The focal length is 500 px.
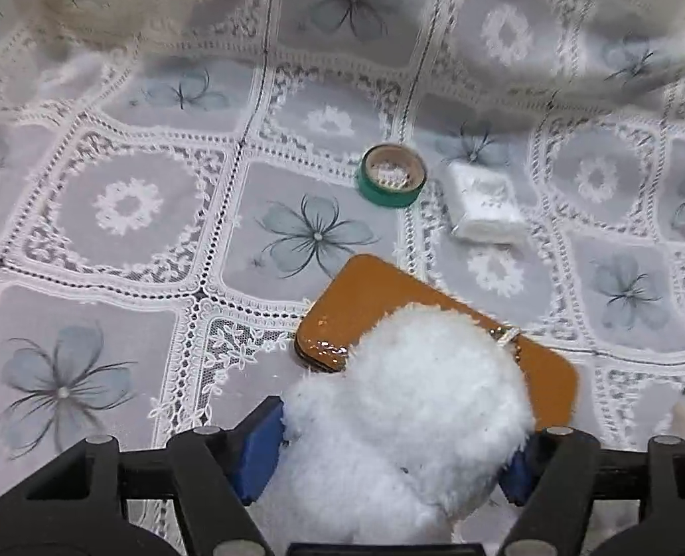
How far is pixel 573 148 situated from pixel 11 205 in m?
0.443

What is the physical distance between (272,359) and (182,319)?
50 mm

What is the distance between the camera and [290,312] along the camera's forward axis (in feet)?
0.859

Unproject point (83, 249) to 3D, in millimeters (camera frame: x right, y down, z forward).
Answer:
(-147, -17, 252)

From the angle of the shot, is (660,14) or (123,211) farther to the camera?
(660,14)

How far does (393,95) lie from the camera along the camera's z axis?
390mm

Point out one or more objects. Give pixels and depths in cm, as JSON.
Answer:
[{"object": "small white packet", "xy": [482, 204], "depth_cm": 32.1}, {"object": "fluffy white plush toy", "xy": [402, 410], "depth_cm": 11.2}, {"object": "green tape roll", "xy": [392, 174], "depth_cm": 35.3}, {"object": "orange flat case", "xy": [356, 297], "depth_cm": 25.7}]

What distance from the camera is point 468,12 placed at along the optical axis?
32.2 centimetres

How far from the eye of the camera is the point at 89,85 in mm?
341

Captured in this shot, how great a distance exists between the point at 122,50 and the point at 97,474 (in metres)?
0.405

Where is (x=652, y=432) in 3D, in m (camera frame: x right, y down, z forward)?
(0.194, 0.098, 0.258)

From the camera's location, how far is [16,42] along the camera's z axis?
312 mm

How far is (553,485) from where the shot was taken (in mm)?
73

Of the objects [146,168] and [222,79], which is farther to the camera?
[222,79]

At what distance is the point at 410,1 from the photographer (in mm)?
315

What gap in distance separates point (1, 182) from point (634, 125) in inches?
19.97

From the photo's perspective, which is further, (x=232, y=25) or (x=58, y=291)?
(x=232, y=25)

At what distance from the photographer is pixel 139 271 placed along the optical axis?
25.3cm
